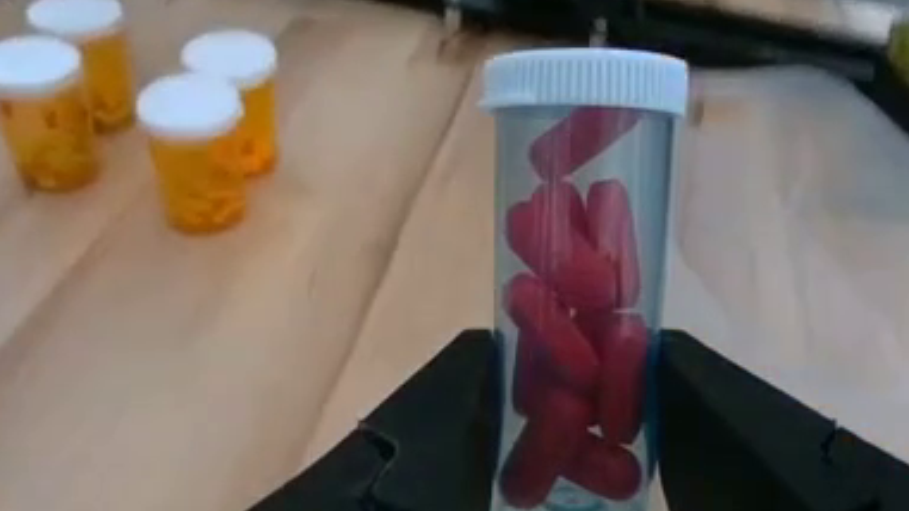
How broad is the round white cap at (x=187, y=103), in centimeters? about 4.5 cm
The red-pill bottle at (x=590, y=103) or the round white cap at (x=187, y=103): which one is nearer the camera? the red-pill bottle
